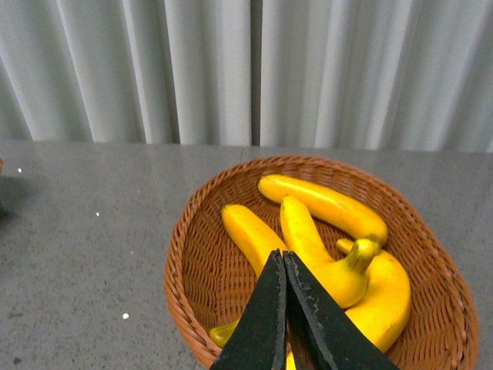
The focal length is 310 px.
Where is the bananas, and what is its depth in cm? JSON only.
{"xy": [326, 203], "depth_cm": 38.3}
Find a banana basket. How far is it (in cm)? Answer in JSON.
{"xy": [185, 284], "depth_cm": 26.3}
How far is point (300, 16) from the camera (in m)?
0.527
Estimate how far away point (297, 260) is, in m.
0.089
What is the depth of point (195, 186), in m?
0.503
